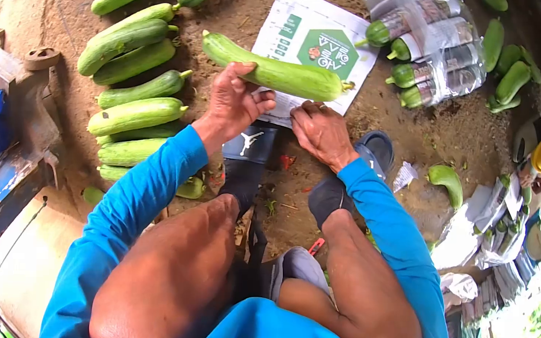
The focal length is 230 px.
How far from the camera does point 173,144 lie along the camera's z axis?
0.31m

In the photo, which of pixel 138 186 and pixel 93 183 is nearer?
pixel 138 186

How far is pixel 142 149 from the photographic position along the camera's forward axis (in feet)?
1.42

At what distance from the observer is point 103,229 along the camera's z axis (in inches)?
8.89

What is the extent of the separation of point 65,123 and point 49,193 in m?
0.49

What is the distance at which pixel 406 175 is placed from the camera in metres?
0.53

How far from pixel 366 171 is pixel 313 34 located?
285mm

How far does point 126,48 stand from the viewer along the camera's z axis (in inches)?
12.74

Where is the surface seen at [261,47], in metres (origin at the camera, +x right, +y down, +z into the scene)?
(-0.015, -0.246, 0.407)

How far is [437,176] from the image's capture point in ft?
1.54

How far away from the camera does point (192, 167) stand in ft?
1.09

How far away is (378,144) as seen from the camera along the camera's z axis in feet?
1.50

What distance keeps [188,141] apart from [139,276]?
221 mm

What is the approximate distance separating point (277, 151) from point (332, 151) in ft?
0.59

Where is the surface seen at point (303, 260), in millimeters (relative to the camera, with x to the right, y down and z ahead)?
(78, 211, 487)

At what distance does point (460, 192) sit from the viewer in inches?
19.17

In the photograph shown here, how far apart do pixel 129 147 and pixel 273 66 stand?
354 millimetres

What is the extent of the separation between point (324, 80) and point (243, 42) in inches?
8.03

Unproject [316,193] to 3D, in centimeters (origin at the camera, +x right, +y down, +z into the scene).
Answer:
(11.2, 5.9, 53.9)
